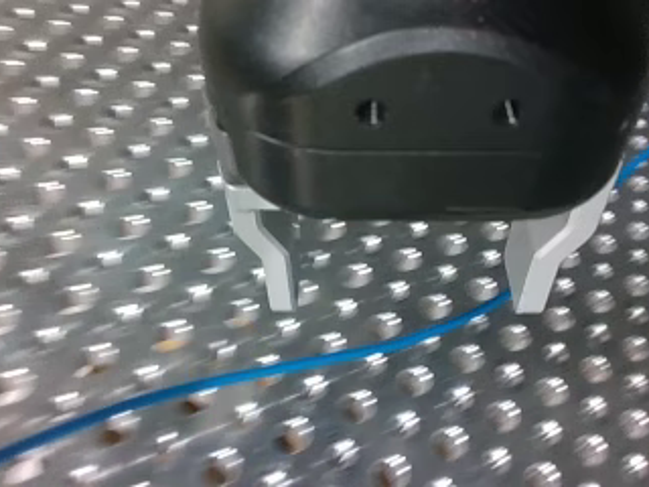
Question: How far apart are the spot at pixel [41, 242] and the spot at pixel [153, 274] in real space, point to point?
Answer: Estimated: 1.3 in.

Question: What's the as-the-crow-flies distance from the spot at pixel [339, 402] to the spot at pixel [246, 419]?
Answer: Looks like 1.0 in.

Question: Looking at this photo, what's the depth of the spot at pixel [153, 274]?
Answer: I'd estimate 7.4 in.

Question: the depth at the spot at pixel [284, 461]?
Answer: Around 6.3 in.

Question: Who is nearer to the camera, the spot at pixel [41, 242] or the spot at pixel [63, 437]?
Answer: The spot at pixel [63, 437], I think.

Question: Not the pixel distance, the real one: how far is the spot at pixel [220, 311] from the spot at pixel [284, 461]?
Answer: roughly 1.9 in

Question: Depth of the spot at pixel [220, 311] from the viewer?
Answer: Close to 7.2 in.

